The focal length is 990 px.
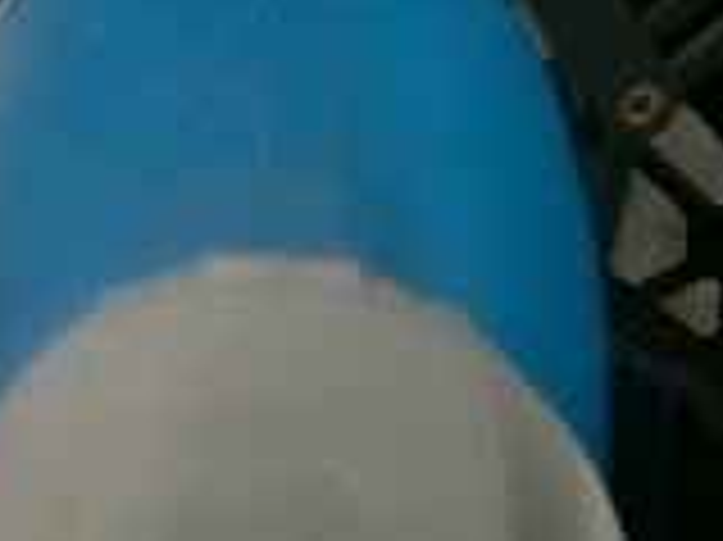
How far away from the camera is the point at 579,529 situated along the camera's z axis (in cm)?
6.0

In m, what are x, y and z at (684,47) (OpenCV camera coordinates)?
(0.042, -0.030, 0.146)

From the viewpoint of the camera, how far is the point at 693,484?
0.255ft

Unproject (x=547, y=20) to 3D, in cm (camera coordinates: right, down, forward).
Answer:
(2.3, -3.3, 13.7)

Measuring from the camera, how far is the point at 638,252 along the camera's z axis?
3.236 feet

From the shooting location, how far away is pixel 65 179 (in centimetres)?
6.5

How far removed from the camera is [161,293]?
5.9cm

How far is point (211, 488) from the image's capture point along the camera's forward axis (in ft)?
0.172

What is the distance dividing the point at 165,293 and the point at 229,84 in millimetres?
16

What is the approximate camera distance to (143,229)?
6.3 cm

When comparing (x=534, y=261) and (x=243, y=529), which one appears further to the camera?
(x=534, y=261)

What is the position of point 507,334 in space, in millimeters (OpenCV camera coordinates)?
(9, 4, 70)

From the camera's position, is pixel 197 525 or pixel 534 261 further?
pixel 534 261

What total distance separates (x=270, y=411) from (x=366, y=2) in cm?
3.1

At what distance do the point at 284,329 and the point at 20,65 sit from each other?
0.098 feet

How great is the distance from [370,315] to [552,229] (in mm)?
20

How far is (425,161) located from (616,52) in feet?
0.264

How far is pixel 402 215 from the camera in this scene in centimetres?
6.6

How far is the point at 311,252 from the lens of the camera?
0.206ft

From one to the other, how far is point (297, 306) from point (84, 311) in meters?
0.015
